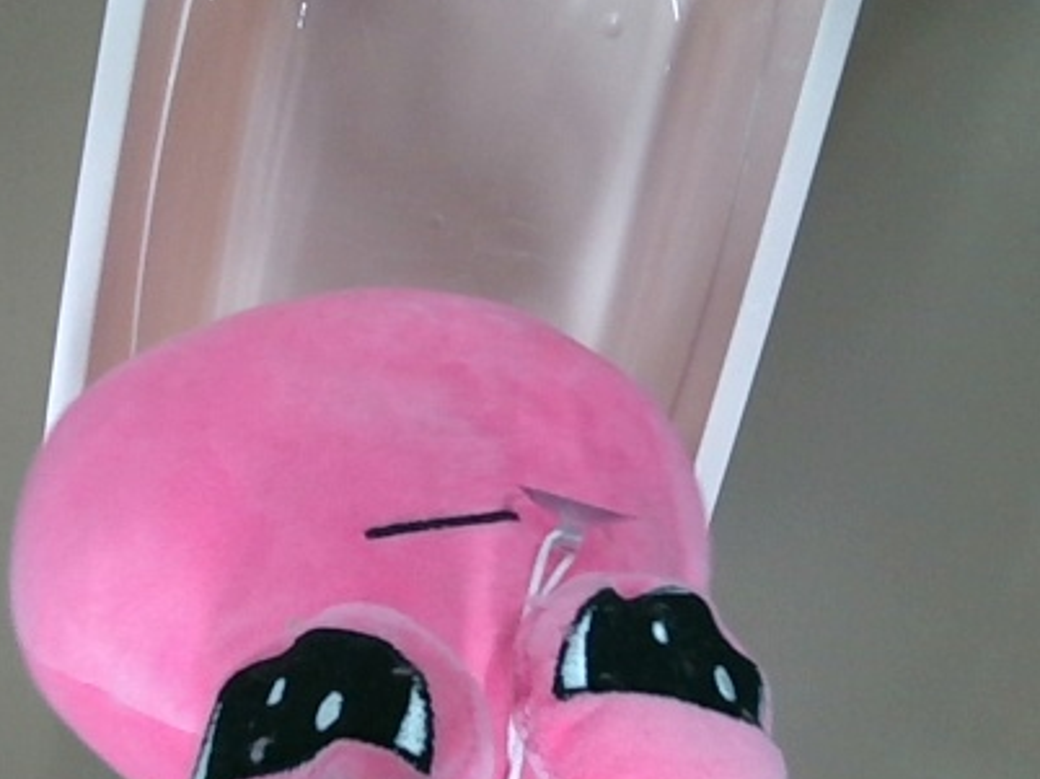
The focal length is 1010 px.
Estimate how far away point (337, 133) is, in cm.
45.7
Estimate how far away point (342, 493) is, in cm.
20.1
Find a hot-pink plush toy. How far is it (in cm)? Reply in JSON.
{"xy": [363, 547], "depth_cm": 19.4}
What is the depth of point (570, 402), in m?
0.22
